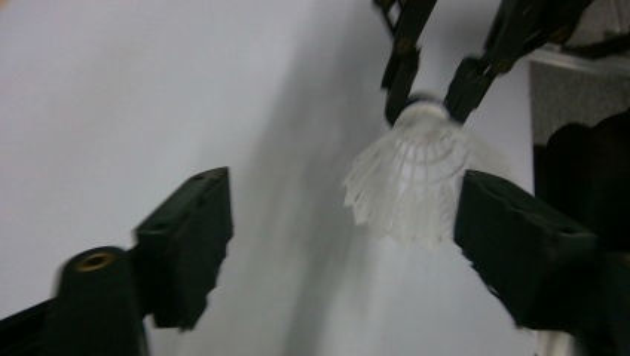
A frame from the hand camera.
[request] Depth estimate for pixel (595, 71), please. (in inches)
[reply] Roughly 40.9 inches.
[request] Pixel (494, 183) vs pixel (398, 37): is the first one nearer the camera? True or false?
[reply] True.
[request] Depth estimate for pixel (433, 80), please. (in inches)
[reply] Roughly 11.0 inches.
[request] For the log: distance between pixel (54, 119) and pixel (494, 183) (inches)?
[reply] Roughly 12.3 inches.
[request] What's the camera depth reading for pixel (528, 30) (inches)?
[reply] Roughly 5.2 inches.
[request] Say the depth of pixel (199, 119). (in inches)
[reply] Roughly 10.1 inches.
[request] depth from camera for pixel (54, 119)
(in inches)
[reply] Roughly 10.1 inches.
[request] How far off is pixel (398, 37) from pixel (199, 119) (inches)?
[reply] Roughly 6.8 inches.
